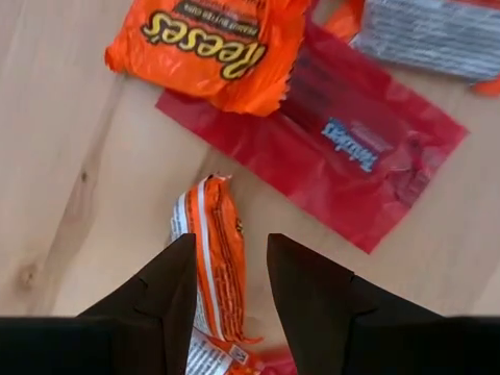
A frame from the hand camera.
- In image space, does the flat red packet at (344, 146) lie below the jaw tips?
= No.
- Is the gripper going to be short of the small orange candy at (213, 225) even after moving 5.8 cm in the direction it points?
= No.
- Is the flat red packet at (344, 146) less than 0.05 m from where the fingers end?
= No.
